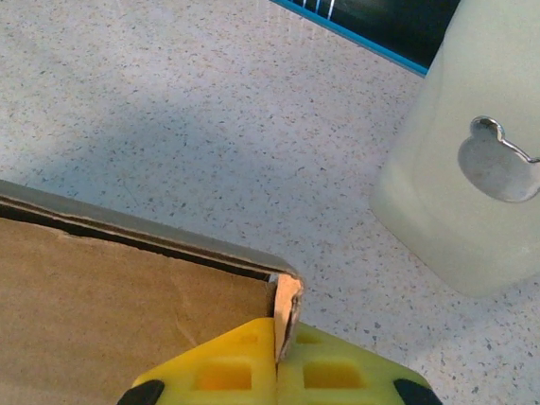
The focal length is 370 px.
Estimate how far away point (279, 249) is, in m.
0.280
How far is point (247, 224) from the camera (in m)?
0.288
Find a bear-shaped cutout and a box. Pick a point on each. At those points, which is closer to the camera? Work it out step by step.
Bear-shaped cutout: at (494, 165), depth ≈ 18.3 cm
Box: at (86, 293), depth ≈ 13.1 cm
Comparison: 13.1 < 18.3
Answer: box
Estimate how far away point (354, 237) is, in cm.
28.9
